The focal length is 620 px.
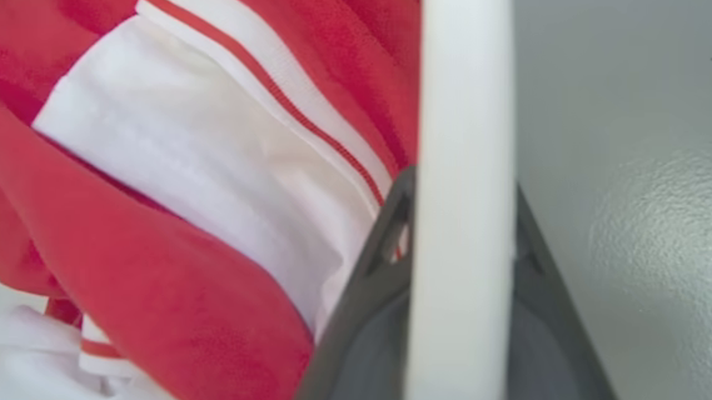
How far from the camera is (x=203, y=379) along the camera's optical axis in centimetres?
14.4

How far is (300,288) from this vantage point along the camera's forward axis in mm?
160

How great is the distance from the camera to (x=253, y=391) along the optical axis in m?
0.146

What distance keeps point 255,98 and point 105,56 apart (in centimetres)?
4.2

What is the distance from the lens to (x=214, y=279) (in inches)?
5.96

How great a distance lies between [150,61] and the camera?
0.545 feet

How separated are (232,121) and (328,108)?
2.5cm

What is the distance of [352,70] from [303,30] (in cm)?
1.7

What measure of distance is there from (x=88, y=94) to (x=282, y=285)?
70mm

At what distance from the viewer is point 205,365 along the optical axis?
145 mm

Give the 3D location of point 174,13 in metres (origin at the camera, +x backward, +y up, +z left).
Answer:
(-0.168, 0.051, 0.049)

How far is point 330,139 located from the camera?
0.162m

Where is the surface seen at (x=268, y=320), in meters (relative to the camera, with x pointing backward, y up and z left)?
(-0.153, -0.029, 0.020)

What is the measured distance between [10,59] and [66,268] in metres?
0.070

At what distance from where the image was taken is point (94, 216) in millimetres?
154

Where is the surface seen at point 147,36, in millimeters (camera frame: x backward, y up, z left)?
(-168, 44, 56)

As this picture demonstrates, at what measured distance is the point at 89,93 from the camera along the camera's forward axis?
6.43 inches
